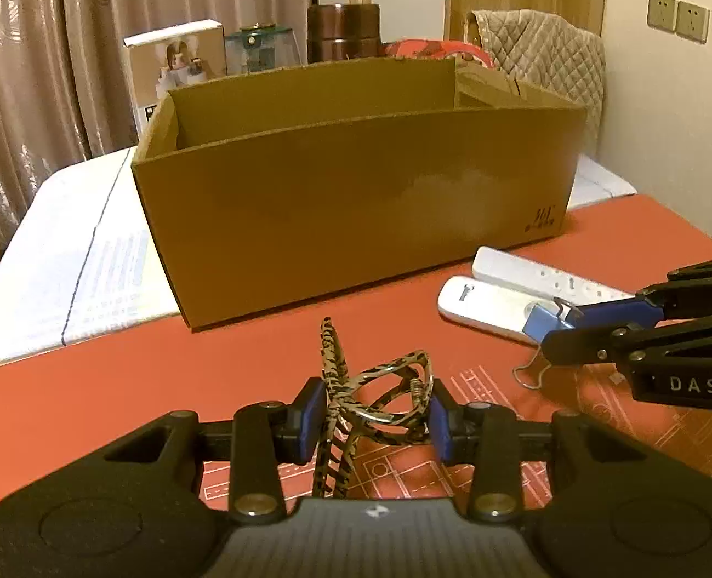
> Is the red desk at (114, 378) more distant from the camera than 20 cm?
yes
> Give me the range from the camera to the spot at (673, 519). Use cm.
4.2
> I want to know how far the spot at (445, 74) is from the camera. Use cm.
42.8
> Relative to the spot at (426, 249), how far back does the spot at (531, 9) sit (cm)?
37.0
> What's the camera depth reading for the spot at (533, 418) (cm)?
21.5
> Kindly provide the distance between the red desk at (114, 378) and the spot at (224, 162). Use cm.
16.6
> distance camera the spot at (292, 143)
Use cm.
21.7
